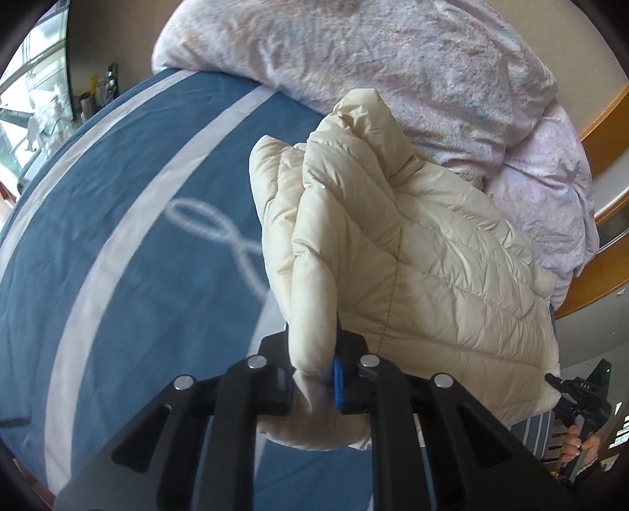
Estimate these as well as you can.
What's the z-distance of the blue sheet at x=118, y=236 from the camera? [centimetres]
13.8
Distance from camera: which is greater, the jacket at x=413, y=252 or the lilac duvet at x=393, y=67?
lilac duvet
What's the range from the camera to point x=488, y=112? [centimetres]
24.7
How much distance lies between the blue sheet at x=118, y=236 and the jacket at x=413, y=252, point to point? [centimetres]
23.5
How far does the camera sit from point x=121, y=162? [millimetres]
160
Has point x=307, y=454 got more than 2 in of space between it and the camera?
yes
